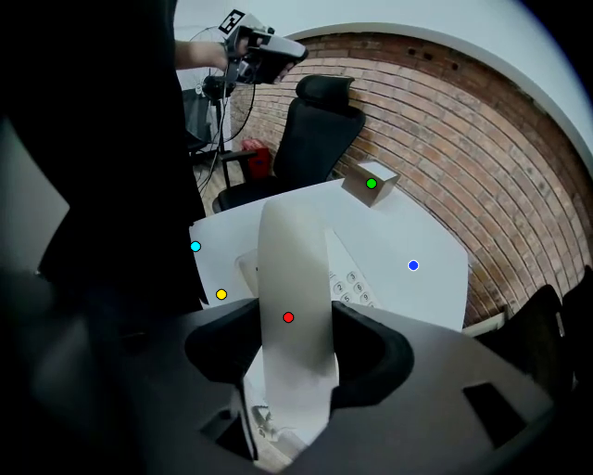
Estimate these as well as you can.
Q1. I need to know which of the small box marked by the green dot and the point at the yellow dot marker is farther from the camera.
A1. small box marked by the green dot

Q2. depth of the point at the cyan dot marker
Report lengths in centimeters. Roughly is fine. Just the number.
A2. 25

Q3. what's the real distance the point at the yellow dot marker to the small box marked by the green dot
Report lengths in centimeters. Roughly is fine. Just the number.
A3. 47

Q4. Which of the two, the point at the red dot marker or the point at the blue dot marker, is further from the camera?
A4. point at the blue dot marker

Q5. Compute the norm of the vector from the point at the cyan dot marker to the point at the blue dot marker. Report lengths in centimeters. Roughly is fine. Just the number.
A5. 51

